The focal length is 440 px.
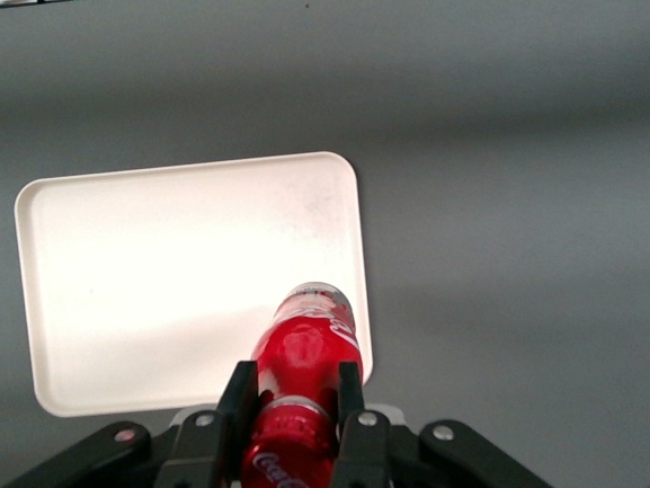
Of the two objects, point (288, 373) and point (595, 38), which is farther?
point (595, 38)

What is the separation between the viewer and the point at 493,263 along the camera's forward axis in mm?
484

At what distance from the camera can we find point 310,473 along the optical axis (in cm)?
11.1

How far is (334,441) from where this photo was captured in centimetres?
11.7

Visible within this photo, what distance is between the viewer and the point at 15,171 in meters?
0.465

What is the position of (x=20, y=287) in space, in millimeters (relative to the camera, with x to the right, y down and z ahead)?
(-335, 49, 470)

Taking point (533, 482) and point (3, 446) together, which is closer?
point (533, 482)

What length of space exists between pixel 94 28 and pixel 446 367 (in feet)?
1.766

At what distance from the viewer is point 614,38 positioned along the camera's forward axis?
1.568 ft

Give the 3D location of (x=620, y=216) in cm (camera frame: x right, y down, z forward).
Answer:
(33.0, -3.0, 48.6)

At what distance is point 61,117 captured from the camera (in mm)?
464

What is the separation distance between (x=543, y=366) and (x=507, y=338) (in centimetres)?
5.3

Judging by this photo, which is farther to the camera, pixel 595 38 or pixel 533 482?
pixel 595 38

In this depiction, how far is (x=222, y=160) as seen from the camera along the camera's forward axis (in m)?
0.471

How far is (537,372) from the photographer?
1.606 ft

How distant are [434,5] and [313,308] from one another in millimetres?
427

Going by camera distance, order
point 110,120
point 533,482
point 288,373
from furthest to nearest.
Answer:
point 110,120
point 288,373
point 533,482

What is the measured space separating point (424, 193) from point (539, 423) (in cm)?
29.0

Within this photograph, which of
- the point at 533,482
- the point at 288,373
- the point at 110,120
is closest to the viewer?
the point at 533,482

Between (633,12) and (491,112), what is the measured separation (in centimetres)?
19.2

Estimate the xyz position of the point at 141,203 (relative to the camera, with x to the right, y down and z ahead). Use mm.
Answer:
(-201, -44, 470)

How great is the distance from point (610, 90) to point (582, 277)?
0.210 meters

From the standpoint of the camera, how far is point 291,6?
0.467 m
